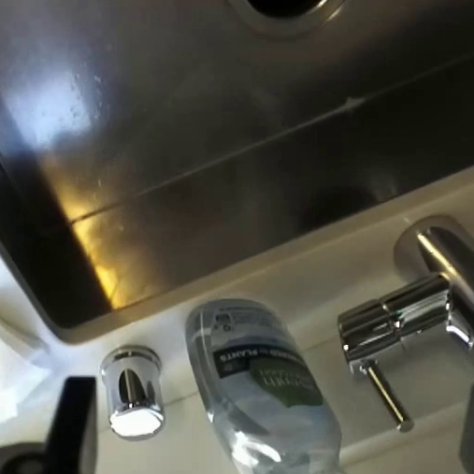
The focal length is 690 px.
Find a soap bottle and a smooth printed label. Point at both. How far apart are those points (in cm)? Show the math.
Soap bottle: at (278, 430), depth ≈ 41.1 cm
Smooth printed label: at (273, 368), depth ≈ 45.1 cm
Difference in the image plane ≈ 3.5 cm
Depth difference = 45.1 − 41.1 = 4.0 cm
Total distance = √(difference in the image plane² + depth difference²) = √(3.5² + 4.0²) = 5.3 cm
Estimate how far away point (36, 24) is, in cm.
52.8
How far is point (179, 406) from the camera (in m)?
0.57
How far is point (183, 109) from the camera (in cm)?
59.2
